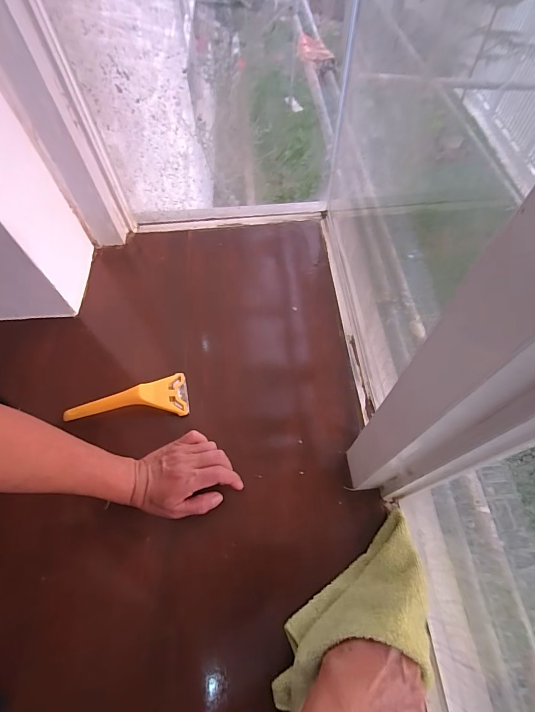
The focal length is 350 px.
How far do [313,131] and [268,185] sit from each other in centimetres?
10.9

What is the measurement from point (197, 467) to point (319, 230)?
0.460 meters

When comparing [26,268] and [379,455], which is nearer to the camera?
[379,455]

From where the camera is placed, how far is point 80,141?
494 millimetres

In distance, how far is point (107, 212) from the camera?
567mm

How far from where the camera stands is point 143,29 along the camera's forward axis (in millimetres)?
411

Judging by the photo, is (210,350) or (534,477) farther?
(210,350)

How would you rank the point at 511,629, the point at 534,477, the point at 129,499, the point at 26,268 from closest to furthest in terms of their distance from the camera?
the point at 534,477 → the point at 129,499 → the point at 26,268 → the point at 511,629

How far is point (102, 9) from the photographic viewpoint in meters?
0.395

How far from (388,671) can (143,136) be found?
67.2cm

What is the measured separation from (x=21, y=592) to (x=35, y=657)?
0.338 feet

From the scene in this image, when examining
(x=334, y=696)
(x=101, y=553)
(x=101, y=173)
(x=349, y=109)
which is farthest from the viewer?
(x=349, y=109)

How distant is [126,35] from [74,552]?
0.813 metres

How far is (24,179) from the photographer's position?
0.516 metres

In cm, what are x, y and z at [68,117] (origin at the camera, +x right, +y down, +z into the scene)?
(-26.2, -31.4, 46.6)

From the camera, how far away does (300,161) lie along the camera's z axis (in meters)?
0.575

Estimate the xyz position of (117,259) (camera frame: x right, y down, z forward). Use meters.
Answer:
(-0.263, -0.169, 0.620)

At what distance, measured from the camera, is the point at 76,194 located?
538mm

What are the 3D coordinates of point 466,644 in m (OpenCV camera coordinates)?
(0.164, 0.239, 0.292)

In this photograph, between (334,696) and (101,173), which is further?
(101,173)

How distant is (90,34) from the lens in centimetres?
41.5

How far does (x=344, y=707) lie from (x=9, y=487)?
1.031 ft

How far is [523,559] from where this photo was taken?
204.9 centimetres
